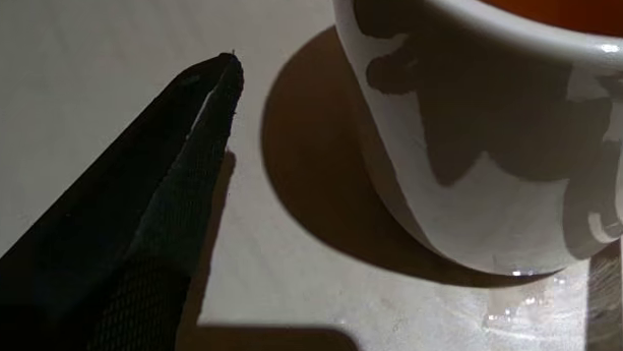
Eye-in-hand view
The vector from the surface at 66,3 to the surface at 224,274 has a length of 99 mm.
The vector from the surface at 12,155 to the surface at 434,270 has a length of 113 mm.
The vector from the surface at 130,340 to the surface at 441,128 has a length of 50 mm.
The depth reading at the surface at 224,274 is 165 mm.
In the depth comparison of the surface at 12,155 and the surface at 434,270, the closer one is the surface at 434,270.
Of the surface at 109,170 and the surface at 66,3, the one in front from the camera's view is the surface at 109,170.
